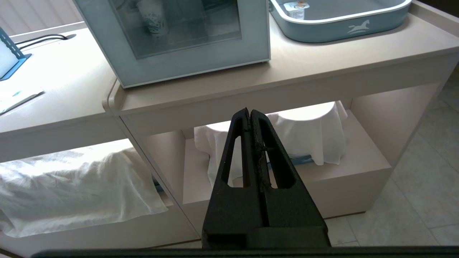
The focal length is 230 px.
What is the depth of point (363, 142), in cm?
96.1
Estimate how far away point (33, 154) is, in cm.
61.7
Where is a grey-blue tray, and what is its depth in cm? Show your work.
Location: (344, 27)
Edges: (275, 21), (403, 21)
Size in the image = 403 - 275 = 128 px
Real size ≈ 33.6 cm
Depth = focal length × real size / size in the image = 230 × 33.6 / 128 = 60.4 cm
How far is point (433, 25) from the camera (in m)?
0.587
